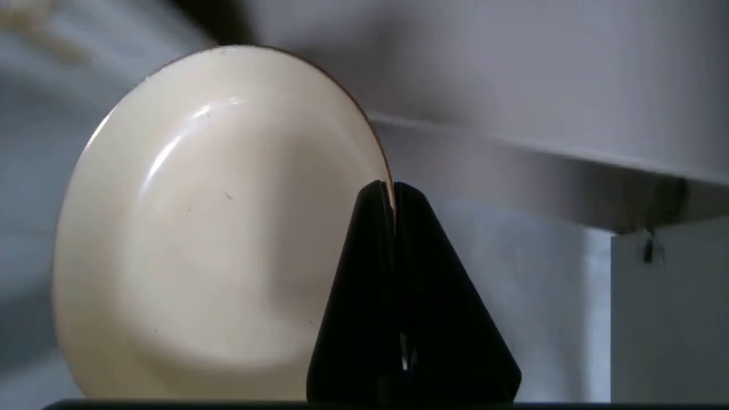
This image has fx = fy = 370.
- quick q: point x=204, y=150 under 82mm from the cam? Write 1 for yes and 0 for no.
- 0
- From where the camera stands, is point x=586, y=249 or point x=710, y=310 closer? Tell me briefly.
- The nearer one is point x=710, y=310.
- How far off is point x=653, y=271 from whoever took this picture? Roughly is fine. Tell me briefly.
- Point x=653, y=271 sits about 440mm away.
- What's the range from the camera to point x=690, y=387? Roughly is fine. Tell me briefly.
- It's 361mm away.
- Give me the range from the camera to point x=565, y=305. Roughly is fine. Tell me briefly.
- Roughly 660mm from the viewpoint.
